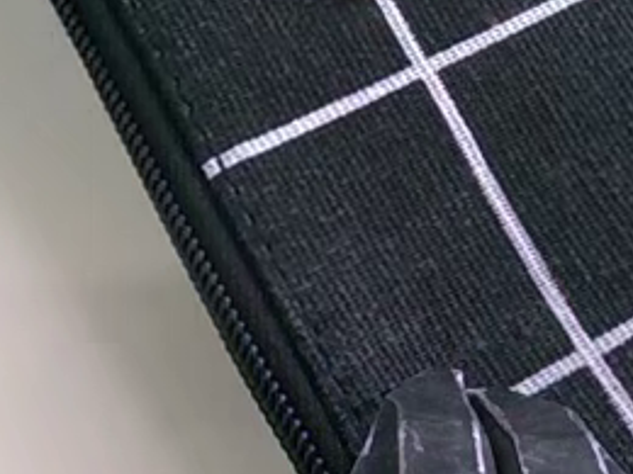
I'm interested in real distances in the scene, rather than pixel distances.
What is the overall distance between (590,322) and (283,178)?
0.039 metres

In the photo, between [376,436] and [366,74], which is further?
[366,74]

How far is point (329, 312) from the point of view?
4.17 inches

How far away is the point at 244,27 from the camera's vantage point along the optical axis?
11.9 cm

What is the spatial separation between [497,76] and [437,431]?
5.3 centimetres

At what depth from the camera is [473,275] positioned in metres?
0.109

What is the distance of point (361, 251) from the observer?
10.9 cm

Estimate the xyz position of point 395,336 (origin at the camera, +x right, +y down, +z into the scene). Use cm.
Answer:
(0.9, 1.1, 10.5)

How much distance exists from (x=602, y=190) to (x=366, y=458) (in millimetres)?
52

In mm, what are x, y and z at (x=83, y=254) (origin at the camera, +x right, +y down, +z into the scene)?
(-29, 2, 126)

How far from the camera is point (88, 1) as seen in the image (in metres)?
0.121

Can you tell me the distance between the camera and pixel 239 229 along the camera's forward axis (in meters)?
0.109

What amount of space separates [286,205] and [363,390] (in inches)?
0.92

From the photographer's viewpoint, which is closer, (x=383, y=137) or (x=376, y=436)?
(x=376, y=436)

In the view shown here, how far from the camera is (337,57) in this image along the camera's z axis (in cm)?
11.9

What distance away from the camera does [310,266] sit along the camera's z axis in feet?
0.354

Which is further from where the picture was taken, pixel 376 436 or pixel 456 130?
pixel 456 130

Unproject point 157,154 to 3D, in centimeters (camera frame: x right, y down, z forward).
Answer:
(-1.8, -0.9, 11.5)

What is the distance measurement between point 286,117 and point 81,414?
1.70 inches

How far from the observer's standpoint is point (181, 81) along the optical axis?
0.116 m

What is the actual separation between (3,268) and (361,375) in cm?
5.1
